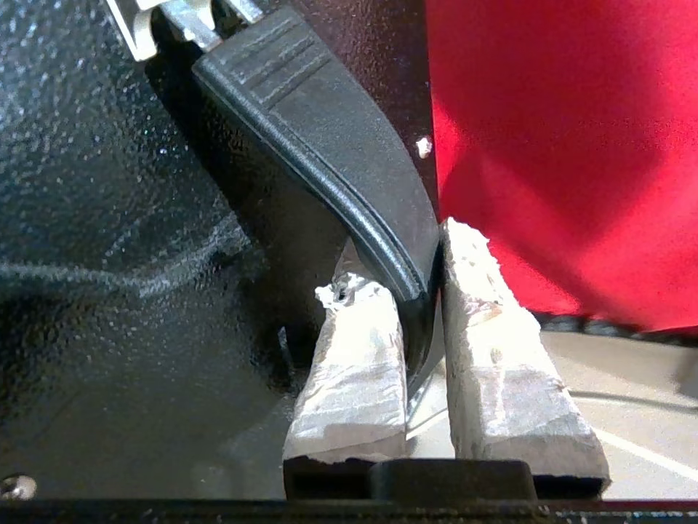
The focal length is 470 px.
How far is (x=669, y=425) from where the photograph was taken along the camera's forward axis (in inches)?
16.32

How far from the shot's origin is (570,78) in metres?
0.194

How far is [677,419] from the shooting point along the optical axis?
0.402 meters

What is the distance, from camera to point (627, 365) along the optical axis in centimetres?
37.6

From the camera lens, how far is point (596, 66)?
18.8cm

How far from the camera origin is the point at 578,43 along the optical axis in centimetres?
18.4

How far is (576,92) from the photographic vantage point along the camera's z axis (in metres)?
0.198
